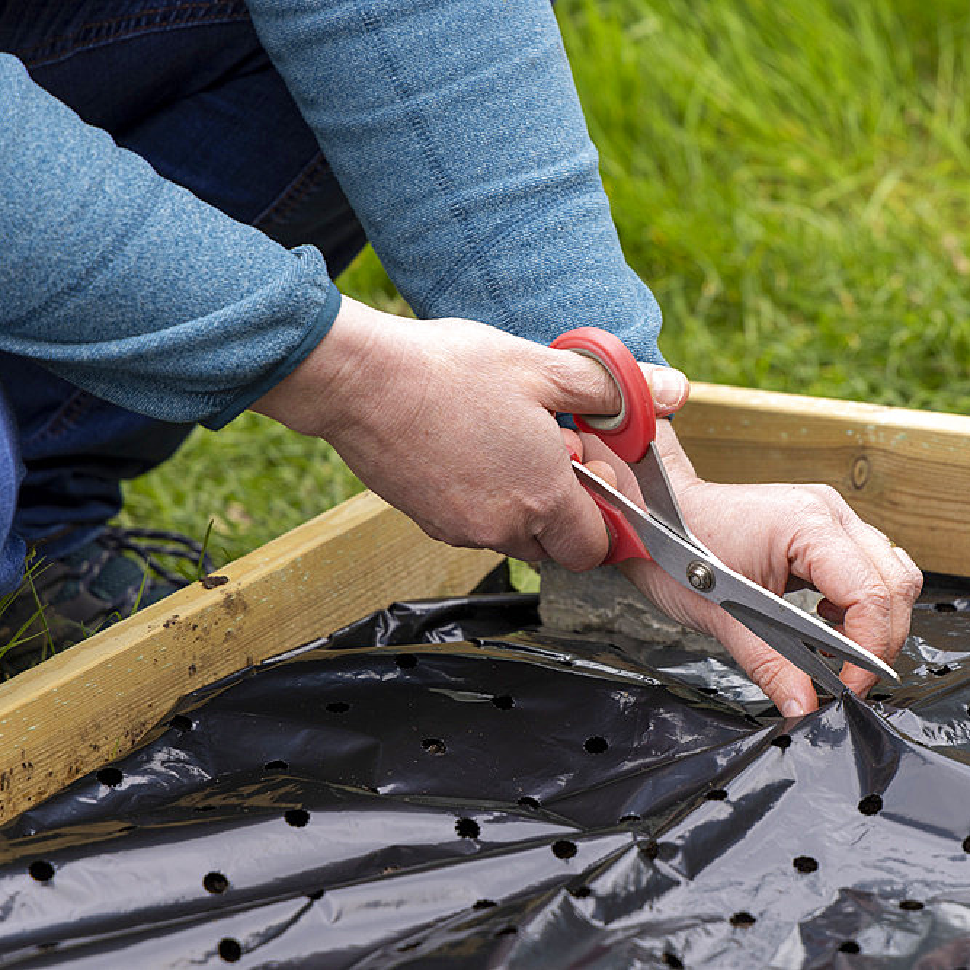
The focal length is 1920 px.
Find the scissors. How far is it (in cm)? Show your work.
Location: (679, 540)
Opposite edges: (551, 342), (831, 694)
Size in the image = √((831 − 551)² + (694 − 342)²) = 450 px
Actual size ≈ 19.3 cm
Depth = focal length × actual size / size in the image = 1920 × 19.3 / 450 = 82.3 cm
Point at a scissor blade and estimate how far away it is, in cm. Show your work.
Location: (732, 582)
Opposite edges: (572, 463), (898, 681)
Size in the image = √((898 − 572)² + (681 − 463)²) = 392 px
Actual size ≈ 16.6 cm
Depth = focal length × actual size / size in the image = 1920 × 16.6 / 392 = 81.3 cm
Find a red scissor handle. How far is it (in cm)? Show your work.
Location: (615, 426)
Opposite edges: (604, 330), (633, 557)
Size in the image = √((633 − 604)² + (557 − 330)²) = 229 px
Actual size ≈ 9.9 cm
Depth = focal length × actual size / size in the image = 1920 × 9.9 / 229 = 83.0 cm
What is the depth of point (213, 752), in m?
0.806
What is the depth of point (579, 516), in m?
0.841
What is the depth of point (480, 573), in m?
1.051
